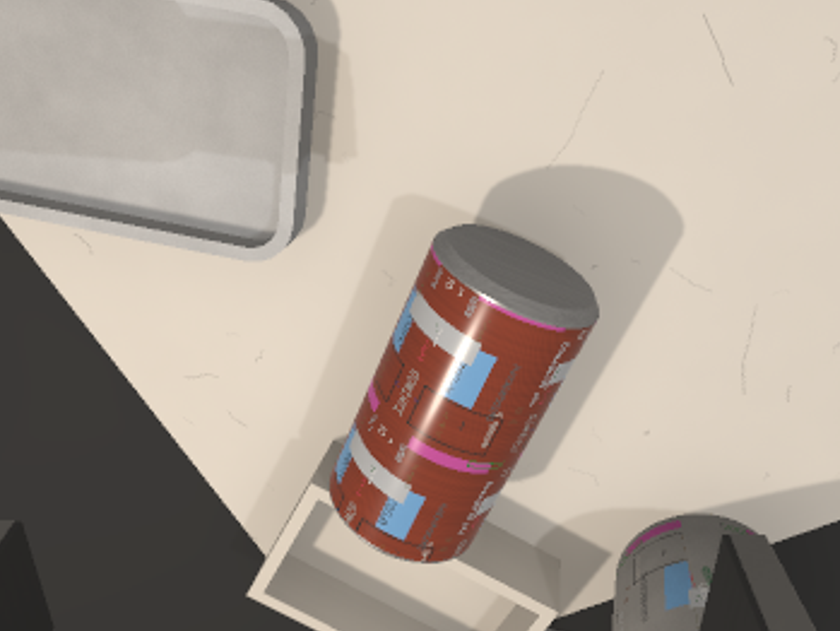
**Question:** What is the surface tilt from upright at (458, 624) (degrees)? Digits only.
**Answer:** 88

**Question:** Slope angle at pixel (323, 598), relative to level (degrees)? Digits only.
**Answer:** 90

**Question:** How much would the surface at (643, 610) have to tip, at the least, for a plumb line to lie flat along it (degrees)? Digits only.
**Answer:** 4

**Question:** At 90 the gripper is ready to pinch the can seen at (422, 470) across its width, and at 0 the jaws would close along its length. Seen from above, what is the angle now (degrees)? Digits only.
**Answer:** 68

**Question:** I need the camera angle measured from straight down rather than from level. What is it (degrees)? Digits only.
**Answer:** 25

